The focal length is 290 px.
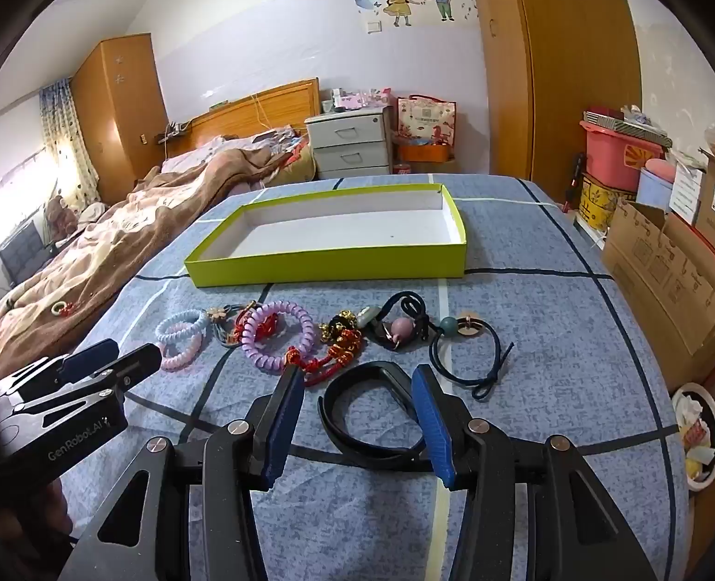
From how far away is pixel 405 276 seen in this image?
23.6 cm

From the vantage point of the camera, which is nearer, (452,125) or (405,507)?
(405,507)

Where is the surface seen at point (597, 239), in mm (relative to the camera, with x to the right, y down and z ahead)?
(828, -187, 714)

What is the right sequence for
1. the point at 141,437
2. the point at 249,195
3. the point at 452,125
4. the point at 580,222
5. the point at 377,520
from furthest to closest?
the point at 452,125, the point at 580,222, the point at 249,195, the point at 141,437, the point at 377,520

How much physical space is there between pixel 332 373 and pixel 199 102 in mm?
2497

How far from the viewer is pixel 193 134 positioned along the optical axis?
1.750 metres

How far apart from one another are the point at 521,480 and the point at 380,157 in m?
1.468

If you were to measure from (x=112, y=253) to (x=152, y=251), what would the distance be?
16.2 centimetres

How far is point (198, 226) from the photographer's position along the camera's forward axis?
437mm

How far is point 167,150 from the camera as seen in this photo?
6.035 ft

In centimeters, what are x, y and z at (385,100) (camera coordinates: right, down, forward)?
(16.3, -109.4, 137.3)

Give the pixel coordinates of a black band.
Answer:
(339,430)

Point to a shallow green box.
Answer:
(330, 268)

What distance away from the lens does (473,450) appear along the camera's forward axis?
0.068m

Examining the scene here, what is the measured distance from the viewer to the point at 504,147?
3.829ft

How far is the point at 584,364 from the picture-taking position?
141mm

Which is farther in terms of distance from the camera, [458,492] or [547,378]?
[547,378]

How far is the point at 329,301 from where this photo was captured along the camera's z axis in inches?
9.04

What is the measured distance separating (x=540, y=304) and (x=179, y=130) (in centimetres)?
253.6
